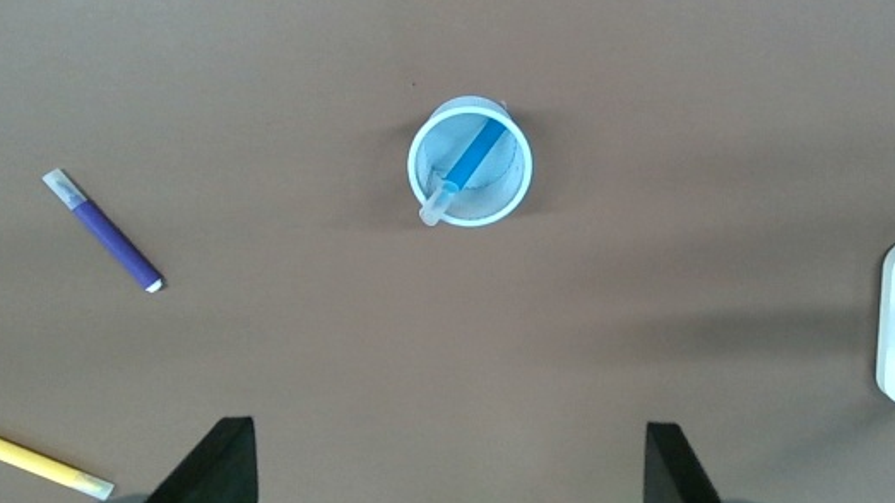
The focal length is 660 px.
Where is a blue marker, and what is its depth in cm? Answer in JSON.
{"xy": [60, 185], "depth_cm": 56.6}
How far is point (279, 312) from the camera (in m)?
0.611
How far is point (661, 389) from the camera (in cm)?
64.6
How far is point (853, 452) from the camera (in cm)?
67.4
